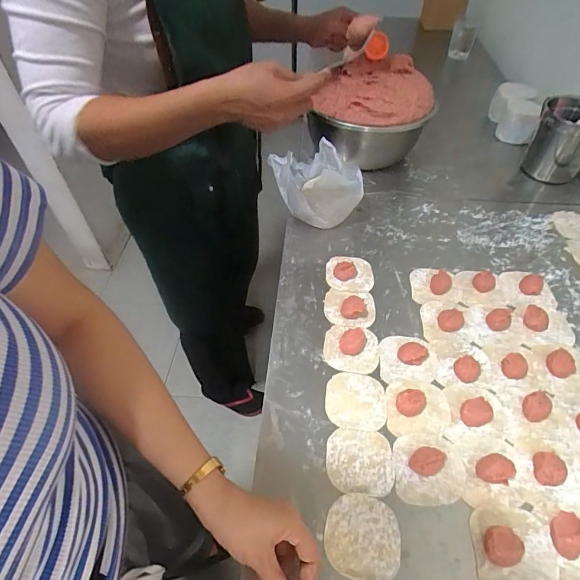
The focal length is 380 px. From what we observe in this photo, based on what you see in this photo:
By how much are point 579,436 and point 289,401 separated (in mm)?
359

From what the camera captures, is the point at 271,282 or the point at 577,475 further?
the point at 271,282

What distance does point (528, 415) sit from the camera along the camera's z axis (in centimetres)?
48.0

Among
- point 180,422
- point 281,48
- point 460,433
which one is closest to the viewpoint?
point 180,422

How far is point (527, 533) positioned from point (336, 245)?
0.471 m

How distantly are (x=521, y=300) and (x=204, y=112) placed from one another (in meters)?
0.544

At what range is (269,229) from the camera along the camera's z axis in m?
1.698

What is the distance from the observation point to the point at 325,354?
0.547m

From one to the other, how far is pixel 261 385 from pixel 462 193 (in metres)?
0.887

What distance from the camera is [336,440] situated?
46.9cm

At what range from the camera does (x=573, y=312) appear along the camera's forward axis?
58.9 cm

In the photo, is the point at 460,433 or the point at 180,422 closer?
the point at 180,422

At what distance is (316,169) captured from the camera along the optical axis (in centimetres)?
73.3

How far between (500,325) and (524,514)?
253mm

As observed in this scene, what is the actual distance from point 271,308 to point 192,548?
101.5cm

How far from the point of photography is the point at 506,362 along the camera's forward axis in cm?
51.3

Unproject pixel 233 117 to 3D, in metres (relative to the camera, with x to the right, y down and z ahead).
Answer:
(-0.071, -0.216, 0.478)

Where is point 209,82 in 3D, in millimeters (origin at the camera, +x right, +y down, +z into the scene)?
(-91, -234, 430)

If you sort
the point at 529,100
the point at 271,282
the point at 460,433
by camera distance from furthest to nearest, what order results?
the point at 271,282
the point at 529,100
the point at 460,433

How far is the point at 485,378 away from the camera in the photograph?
519mm

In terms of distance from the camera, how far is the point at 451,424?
47.8 cm

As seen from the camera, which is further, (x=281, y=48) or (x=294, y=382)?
(x=281, y=48)

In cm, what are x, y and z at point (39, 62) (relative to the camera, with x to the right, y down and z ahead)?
(-30.2, -27.5, 46.1)
